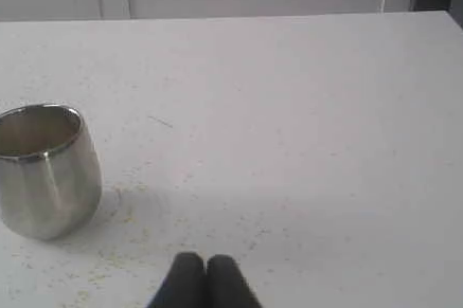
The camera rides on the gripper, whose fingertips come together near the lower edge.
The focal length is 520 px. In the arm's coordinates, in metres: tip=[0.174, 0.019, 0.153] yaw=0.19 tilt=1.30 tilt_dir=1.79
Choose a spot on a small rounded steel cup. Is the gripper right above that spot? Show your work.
Small rounded steel cup: pixel (42, 170)
Going straight down, the gripper lands: below the image
Gap right in the image ~ -0.108 m
Gap up in the image ~ 0.179 m
Image right, in the arm's axes = (cos(yaw), sin(yaw)) = (cos(0.19), sin(0.19)) = (0.982, 0.189)
Image up, in the arm's axes = (-sin(yaw), cos(yaw)) = (-0.189, 0.982)
Move = gap right * image right + gap up * image up = -0.108 * (0.982, 0.189) + 0.179 * (-0.189, 0.982) = (-0.140, 0.155) m
New position = tip + move = (0.174, 0.019) + (-0.140, 0.155) = (0.034, 0.174) m
Length of the move = sqrt((-0.140)**2 + 0.155**2) = 0.209 m
Lined up (within 0.02 m)? 0.209 >= 0.02, so no
